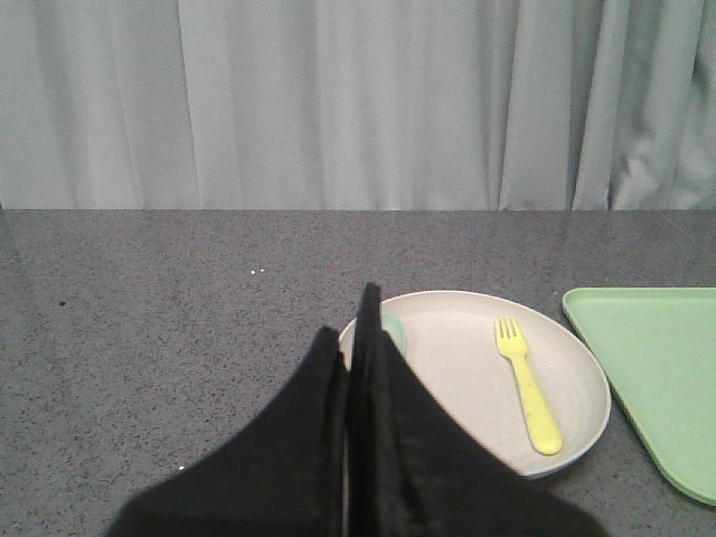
(1) Which is farther away in this picture, the surface at (529, 332) or the surface at (184, 216)?
Solution: the surface at (184, 216)
(2) Please give distance of the surface at (548, 24) from the surface at (293, 279). In centimetres, please.
Solution: about 44.3 cm
(3) Does the surface at (406, 488) lie farther from the camera than the surface at (548, 24)? (yes/no)
Solution: no
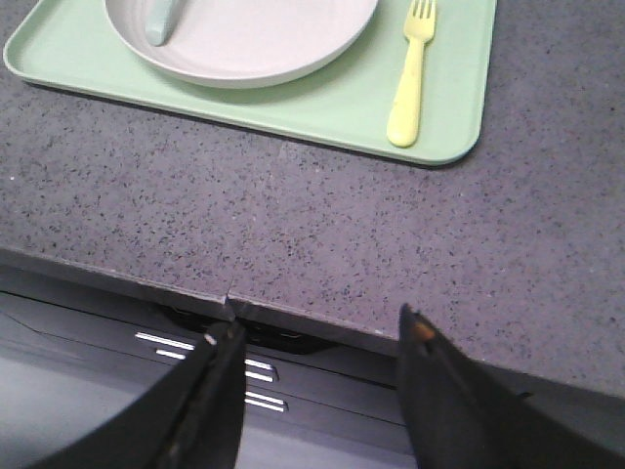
(4) Which is farther away in this picture, the surface at (361, 333) or the surface at (146, 46)?
Solution: the surface at (146, 46)
(5) Please give distance of the surface at (285, 24) from the surface at (444, 41). In centimetres, please.
Solution: about 13.4 cm
(6) Does the surface at (444, 41) lie farther from the camera than the surface at (85, 166)? (yes/no)
Solution: yes
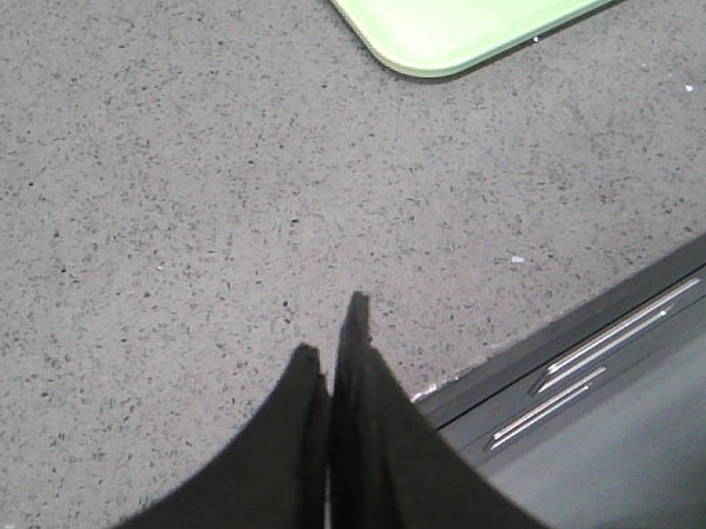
(7) Which is farther away in this picture, the surface at (138, 484) or the surface at (392, 452)?
Solution: the surface at (138, 484)
(8) Please give distance of the surface at (138, 484) from the surface at (8, 253). In centimetres, please.
Solution: about 12.2 cm
(9) Does the surface at (507, 508) lie farther from the camera than the surface at (8, 253)? (yes/no)
Solution: no
